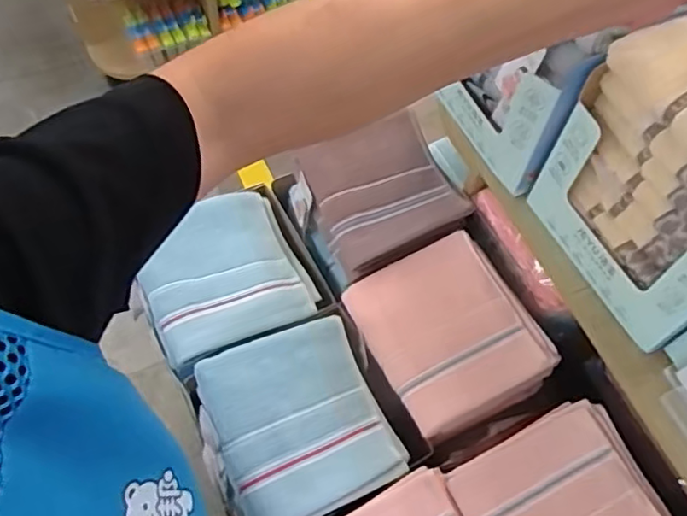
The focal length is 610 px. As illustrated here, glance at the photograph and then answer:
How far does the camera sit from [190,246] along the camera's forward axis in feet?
2.42

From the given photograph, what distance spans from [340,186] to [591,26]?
402 mm

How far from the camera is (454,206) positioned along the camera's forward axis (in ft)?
2.38

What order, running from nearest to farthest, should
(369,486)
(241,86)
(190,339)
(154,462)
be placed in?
(241,86) < (154,462) < (369,486) < (190,339)

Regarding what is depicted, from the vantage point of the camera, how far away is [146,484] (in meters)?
0.35

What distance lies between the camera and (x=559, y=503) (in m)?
0.57

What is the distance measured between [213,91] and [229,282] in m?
0.41

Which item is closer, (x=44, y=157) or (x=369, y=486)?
(x=44, y=157)

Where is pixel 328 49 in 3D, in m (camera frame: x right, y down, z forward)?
(-0.008, -0.112, 0.327)

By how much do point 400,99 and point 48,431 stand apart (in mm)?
256

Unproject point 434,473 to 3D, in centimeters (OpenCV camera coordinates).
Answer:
(8.9, 21.1, 59.4)

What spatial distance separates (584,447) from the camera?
590mm

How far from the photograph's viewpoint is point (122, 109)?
304 mm

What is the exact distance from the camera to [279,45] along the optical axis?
32.3 cm

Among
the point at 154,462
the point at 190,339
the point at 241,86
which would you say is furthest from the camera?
the point at 190,339

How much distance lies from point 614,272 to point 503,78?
0.22 meters

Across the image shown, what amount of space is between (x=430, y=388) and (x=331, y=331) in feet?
0.41

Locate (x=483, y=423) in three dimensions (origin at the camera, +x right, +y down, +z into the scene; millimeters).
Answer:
(168, 198, 729)

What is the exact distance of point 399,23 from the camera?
0.33 m

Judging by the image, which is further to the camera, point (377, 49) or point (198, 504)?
point (198, 504)

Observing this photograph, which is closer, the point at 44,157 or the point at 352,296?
the point at 44,157

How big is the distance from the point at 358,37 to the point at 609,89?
297 mm

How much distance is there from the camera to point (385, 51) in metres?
0.33
